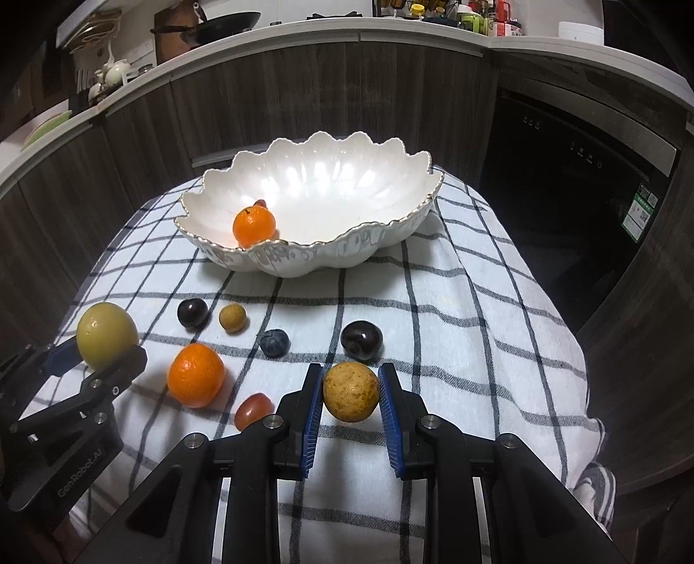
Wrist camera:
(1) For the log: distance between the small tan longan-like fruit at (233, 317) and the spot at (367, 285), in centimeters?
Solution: Looks like 11.6 cm.
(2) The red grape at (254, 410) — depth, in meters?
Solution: The depth is 0.146 m.
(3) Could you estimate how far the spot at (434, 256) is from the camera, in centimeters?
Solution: About 25.0 cm from the camera.
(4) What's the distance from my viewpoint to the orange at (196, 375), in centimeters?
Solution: That's 14.1 cm.
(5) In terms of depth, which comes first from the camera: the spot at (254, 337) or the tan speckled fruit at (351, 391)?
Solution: the tan speckled fruit at (351, 391)
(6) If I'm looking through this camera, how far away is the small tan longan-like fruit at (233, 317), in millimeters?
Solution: I'd estimate 195 mm.
